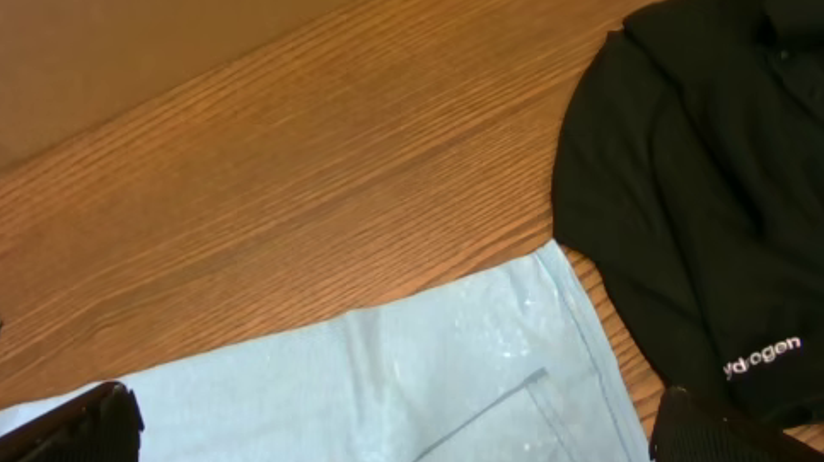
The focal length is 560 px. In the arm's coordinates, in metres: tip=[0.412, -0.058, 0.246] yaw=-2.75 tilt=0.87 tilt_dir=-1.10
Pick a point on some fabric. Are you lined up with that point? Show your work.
Fabric: at (751, 207)
Spot straight below the gripper: (437, 453)
Error right in the image ≈ 0.199 m
Error up in the image ≈ 0.141 m
Image right, in the arm's axes = (cos(yaw), sin(yaw)) = (cos(-2.75), sin(-2.75)) = (-0.924, -0.382)
Image up, in the arm's axes = (-sin(yaw), cos(yaw)) = (0.382, -0.924)
Move = error right × image right + error up × image up = 0.199 × (-0.924, -0.382) + 0.141 × (0.382, -0.924) = (-0.130, -0.206) m
Goal = tip + move = (0.412, -0.058) + (-0.130, -0.206) = (0.282, -0.264) m
Distance to move = √((-0.130)² + (-0.206)²) = 0.244 m
Lined up (within 0.02 m)? 0.244 ≥ 0.02, so no
